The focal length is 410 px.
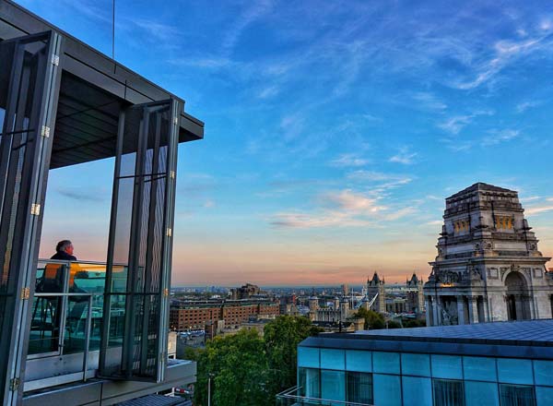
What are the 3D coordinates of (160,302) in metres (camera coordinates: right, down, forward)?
(-2.21, 1.89, 7.88)

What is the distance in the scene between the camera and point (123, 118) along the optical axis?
877cm

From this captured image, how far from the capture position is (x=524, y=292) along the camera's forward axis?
2151 inches

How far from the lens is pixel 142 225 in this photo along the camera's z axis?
8328mm

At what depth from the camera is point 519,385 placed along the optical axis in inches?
713

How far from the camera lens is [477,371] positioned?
18859 mm

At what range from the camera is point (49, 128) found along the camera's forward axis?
6297 millimetres

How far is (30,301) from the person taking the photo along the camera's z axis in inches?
231

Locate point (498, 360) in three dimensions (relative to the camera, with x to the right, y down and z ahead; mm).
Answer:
(9928, 7038, 18516)

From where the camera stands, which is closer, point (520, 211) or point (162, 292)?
point (162, 292)

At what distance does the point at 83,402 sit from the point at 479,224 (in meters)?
57.0

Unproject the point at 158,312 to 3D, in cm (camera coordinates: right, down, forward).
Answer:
(-226, 208, 789)

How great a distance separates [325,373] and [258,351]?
20.7 meters

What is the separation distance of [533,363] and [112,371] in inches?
706

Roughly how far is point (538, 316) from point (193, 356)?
145ft

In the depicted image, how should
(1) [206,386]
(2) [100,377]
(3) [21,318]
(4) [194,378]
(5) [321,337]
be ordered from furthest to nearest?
(1) [206,386], (5) [321,337], (4) [194,378], (2) [100,377], (3) [21,318]

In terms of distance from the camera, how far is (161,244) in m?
8.26

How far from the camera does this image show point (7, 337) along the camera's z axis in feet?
18.4

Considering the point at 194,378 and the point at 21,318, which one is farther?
the point at 194,378

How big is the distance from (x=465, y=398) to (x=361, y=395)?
15.9ft

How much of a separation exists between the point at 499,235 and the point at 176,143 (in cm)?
5651

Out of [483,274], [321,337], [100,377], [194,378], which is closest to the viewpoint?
[100,377]

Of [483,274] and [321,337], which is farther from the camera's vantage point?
[483,274]
